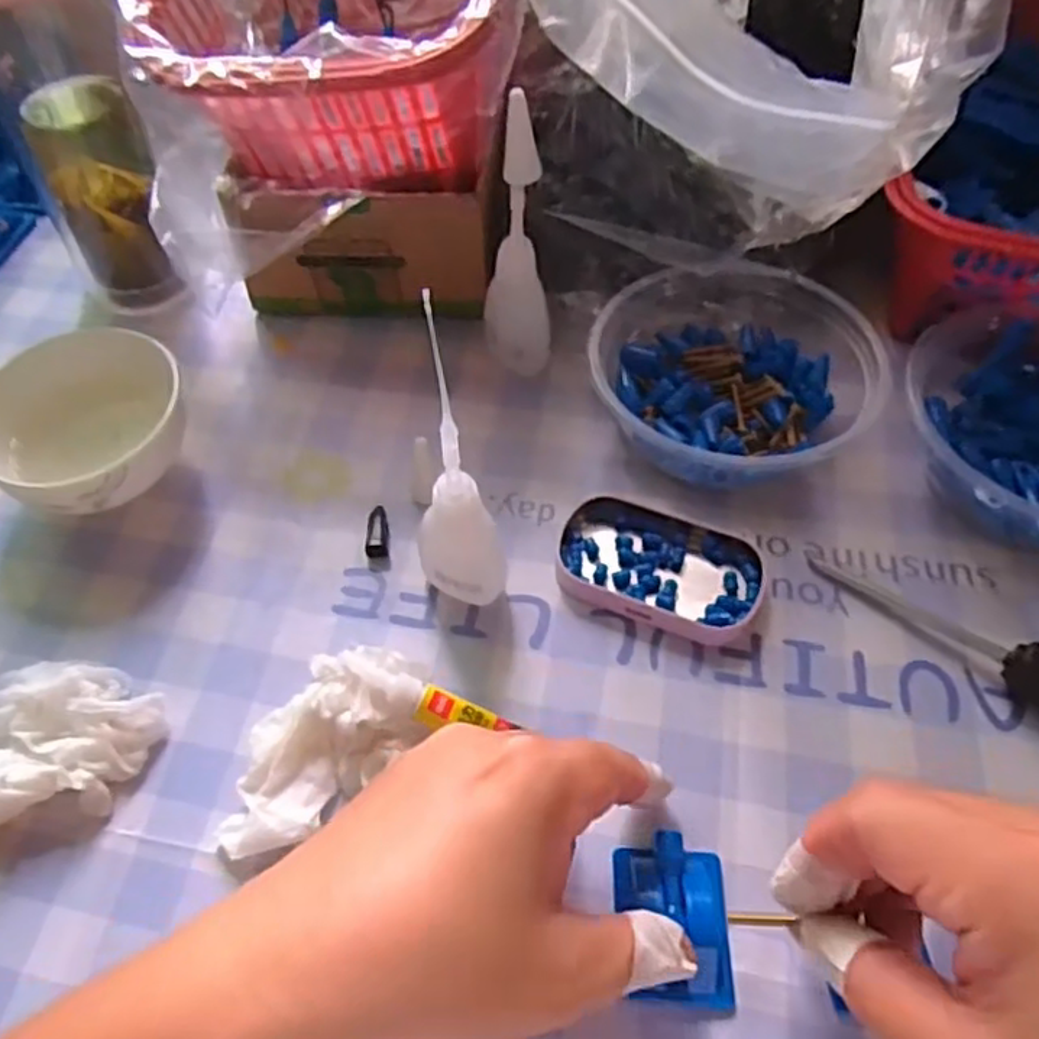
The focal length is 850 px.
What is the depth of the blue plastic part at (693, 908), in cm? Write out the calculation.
Endpoints: (667, 829), (684, 1007)
True size: about 5.6 cm
Size in pixels = sqrt((684 - 667)^2 + (1007 - 829)^2) = 179 px
Distance = focal length * true size / size in pixels = 850 * 5.6 / 179 = 26.6 cm
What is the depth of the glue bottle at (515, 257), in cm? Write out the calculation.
Endpoints: (517, 86), (517, 373)
True size: about 12.3 cm
Size in pixels = 373 - 86 = 287 px
Distance = focal length * true size / size in pixels = 850 * 12.3 / 287 = 36.4 cm
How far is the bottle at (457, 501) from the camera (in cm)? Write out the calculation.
Endpoints: (421, 292), (503, 593)
True size: about 10.8 cm
Size in pixels = sqrt((503 - 421)^2 + (593 - 292)^2) = 312 px
Distance = focal length * true size / size in pixels = 850 * 10.8 / 312 = 29.4 cm
